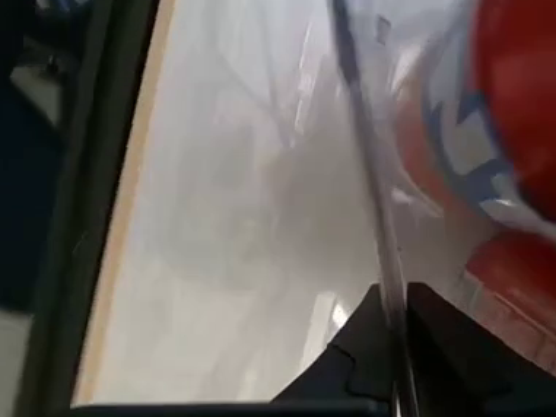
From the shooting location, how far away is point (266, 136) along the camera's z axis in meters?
0.175

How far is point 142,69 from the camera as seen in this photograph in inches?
7.15

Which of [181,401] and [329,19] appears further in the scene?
[181,401]

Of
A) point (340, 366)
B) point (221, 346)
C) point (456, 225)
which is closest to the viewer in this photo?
point (340, 366)

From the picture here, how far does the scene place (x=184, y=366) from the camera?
0.192 meters

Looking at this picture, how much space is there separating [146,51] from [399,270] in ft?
0.395

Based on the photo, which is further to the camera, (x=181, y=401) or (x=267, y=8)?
(x=181, y=401)

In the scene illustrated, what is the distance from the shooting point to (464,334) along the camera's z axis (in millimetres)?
74

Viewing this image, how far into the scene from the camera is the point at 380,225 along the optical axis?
174mm

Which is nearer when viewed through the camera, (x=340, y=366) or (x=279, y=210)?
(x=340, y=366)

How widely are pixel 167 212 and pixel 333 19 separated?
3.60 inches

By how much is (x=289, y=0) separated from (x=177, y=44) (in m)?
0.042

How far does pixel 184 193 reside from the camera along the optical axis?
0.181 metres

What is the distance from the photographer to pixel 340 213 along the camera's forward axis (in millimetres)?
175

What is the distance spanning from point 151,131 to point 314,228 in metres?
0.068

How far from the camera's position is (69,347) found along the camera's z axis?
0.641 feet

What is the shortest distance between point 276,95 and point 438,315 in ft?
0.369

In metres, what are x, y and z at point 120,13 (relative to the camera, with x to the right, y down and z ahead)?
(-0.054, -0.068, 0.179)

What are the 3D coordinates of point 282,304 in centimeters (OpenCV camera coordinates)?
(0.2, 3.7, 18.3)

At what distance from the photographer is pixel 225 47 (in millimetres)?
174

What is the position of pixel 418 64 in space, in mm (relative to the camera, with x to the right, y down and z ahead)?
(49, -50, 163)

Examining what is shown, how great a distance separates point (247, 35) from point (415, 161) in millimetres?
74

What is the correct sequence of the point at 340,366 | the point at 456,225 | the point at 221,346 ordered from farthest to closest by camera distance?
1. the point at 221,346
2. the point at 456,225
3. the point at 340,366
